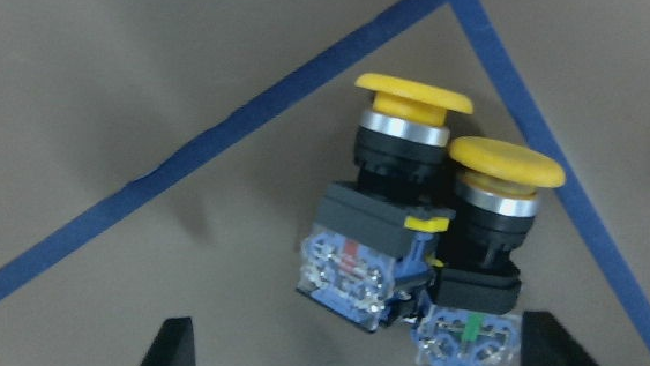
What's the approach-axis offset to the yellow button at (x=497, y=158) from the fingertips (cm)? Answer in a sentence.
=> In the pointing direction, the distance still to close between the jaws and the yellow button at (x=497, y=158) is 2.0 cm.
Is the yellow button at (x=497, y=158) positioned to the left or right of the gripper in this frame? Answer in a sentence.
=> Measured against the claw, the yellow button at (x=497, y=158) lies right.
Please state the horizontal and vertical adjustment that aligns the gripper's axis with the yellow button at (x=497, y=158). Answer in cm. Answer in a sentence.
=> The alignment correction needed for the yellow button at (x=497, y=158) in the gripper frame is 4.8 cm right and 4.8 cm up.
